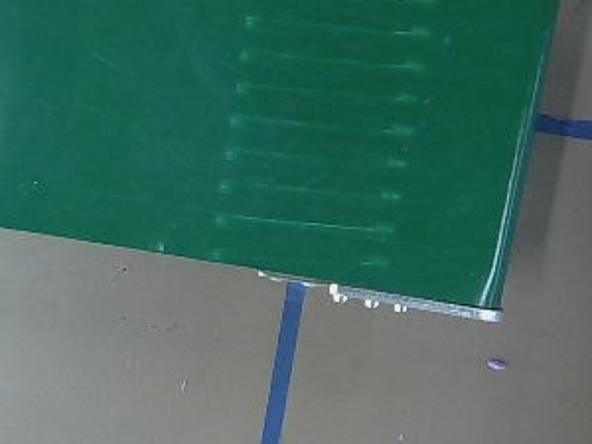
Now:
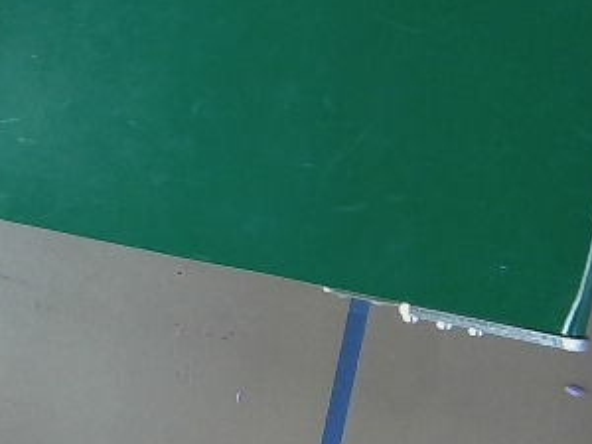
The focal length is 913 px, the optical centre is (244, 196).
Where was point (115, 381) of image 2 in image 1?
[65, 376]
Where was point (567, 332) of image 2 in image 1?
[483, 303]
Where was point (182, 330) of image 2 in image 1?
[128, 324]
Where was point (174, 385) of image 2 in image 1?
[122, 377]
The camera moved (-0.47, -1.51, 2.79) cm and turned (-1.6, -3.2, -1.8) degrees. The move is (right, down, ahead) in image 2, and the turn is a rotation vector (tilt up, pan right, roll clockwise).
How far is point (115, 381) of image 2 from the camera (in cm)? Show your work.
Match in image 1: (65, 376)
Lens distortion: small
With the camera's turn undone = (65, 376) rotated by (1.6, 3.2, 1.8) degrees = (113, 343)
Disparity in y = 343 - 381 = -38 px
Pixels from centre = 343 - 196 = 147 px
Depth = (focal length * move down - pixels from centre * move ahead) / disparity = (913 * (-1.51) - 147 * 2.79) / (-38) = (-1378.63 - 410.13) / (-38) = -1788.76 / (-38) = 47.1 cm
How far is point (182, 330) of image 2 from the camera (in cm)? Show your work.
Match in image 1: (128, 324)
Lens distortion: small
With the camera's turn undone = (128, 324) rotated by (1.6, 3.2, 1.8) degrees = (176, 295)
Disparity in y = 295 - 330 = -35 px
Pixels from centre = 295 - 196 = 99 px
Depth = (focal length * move down - pixels from centre * move ahead) / disparity = (913 * (-1.51) - 99 * 2.79) / (-35) = (-1378.63 - 276.21) / (-35) = -1654.84 / (-35) = 47.3 cm
